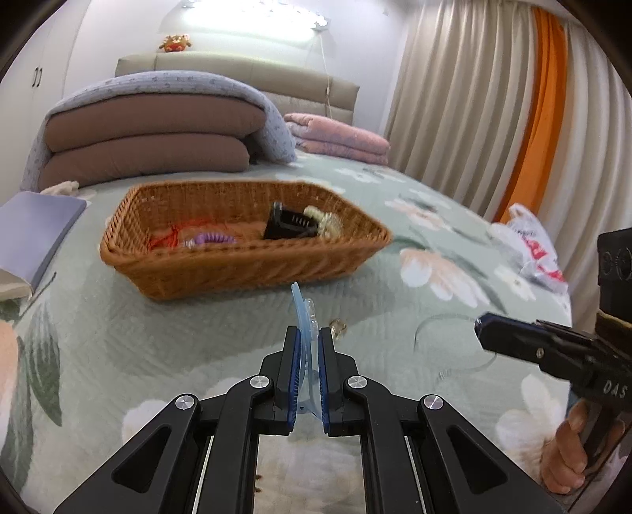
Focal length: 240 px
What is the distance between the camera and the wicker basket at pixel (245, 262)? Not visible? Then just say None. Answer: 17 cm.
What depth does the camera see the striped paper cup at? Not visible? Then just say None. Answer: None
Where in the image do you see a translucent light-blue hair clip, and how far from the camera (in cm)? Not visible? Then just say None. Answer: (301, 308), 13 cm
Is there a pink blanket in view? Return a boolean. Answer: True
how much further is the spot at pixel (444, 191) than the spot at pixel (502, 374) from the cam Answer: 145 cm.
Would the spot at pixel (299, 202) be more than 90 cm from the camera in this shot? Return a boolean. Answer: False
